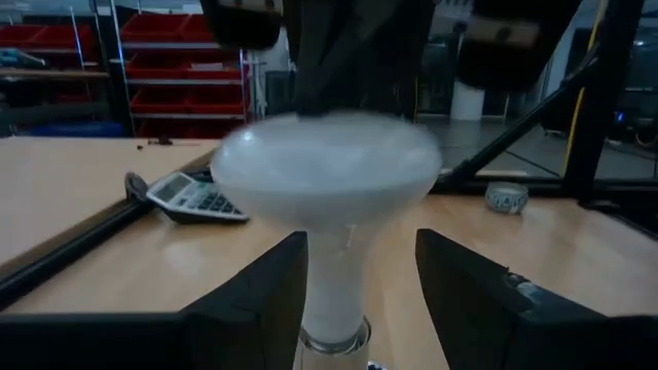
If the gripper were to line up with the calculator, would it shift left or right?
Left
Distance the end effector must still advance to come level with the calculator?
Roughly 35.6 centimetres
